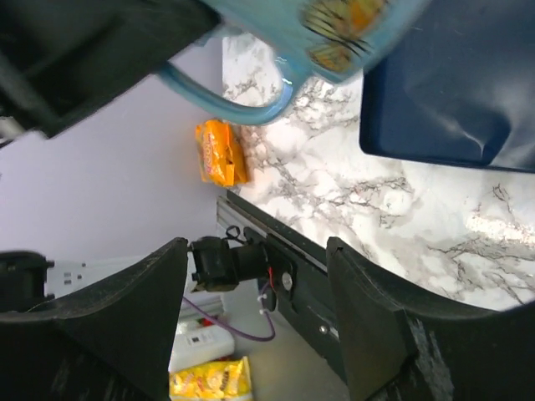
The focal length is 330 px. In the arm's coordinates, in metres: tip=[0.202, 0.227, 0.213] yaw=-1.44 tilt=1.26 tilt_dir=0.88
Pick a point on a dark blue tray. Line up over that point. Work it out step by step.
Dark blue tray: pixel (450, 98)
Where the gripper would land: (510, 214)
Offset right in the image ~ -0.047 m
Offset up in the image ~ 0.091 m
Image right, in the arm's axes = (cos(yaw), sin(yaw)) = (cos(-1.44), sin(-1.44)) = (0.130, -0.991)
Image up, in the arm's axes = (-sin(yaw), cos(yaw)) = (0.991, 0.130)
Move = offset right * image right + offset up * image up = -0.047 * (0.130, -0.991) + 0.091 * (0.991, 0.130) = (0.084, 0.058) m
Target = tip + move = (0.202, 0.227) + (0.084, 0.058) = (0.286, 0.285) m
Distance to move = sqrt(0.084**2 + 0.058**2) = 0.102 m
Lined up before moving (within 0.02 m)? 0.102 >= 0.02, so no
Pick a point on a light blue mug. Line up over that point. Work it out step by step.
Light blue mug: pixel (331, 39)
Where the gripper would land: (510, 214)
Offset right in the image ~ 0.027 m (measured parallel to the ground, though from here the point appears left of the landing spot)
Offset up in the image ~ 0.084 m
Image right, in the arm's axes = (cos(yaw), sin(yaw)) = (cos(-1.44), sin(-1.44)) = (0.130, -0.991)
Image up, in the arm's axes = (-sin(yaw), cos(yaw)) = (0.991, 0.130)
Move = offset right * image right + offset up * image up = 0.027 * (0.130, -0.991) + 0.084 * (0.991, 0.130) = (0.087, -0.016) m
Target = tip + move = (0.202, 0.227) + (0.087, -0.016) = (0.289, 0.211) m
Distance to move = sqrt(0.087**2 + (-0.016)**2) = 0.088 m
Lined up before moving (within 0.02 m)? 0.088 >= 0.02, so no
